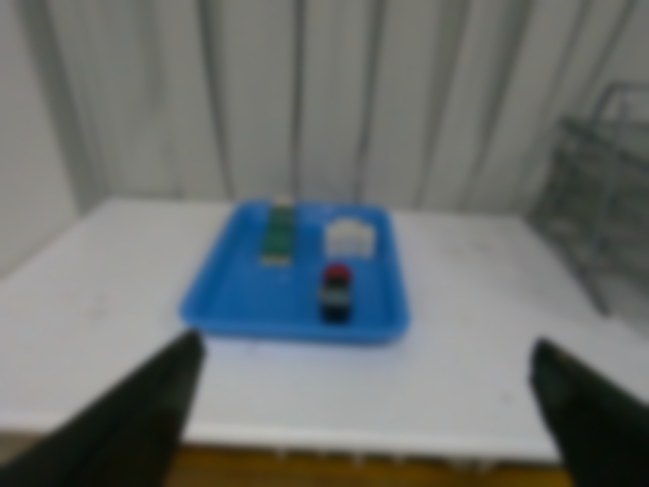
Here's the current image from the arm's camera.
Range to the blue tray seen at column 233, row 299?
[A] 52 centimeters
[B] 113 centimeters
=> A
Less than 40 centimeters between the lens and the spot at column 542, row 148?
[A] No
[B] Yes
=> A
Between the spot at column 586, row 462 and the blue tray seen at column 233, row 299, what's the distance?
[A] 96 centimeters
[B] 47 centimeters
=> B
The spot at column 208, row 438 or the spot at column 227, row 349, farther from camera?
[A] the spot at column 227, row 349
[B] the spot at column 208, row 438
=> A
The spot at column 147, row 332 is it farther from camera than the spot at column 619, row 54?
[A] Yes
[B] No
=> B
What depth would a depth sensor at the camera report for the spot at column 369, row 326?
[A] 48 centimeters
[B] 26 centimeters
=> A
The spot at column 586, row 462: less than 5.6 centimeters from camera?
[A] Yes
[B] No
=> B
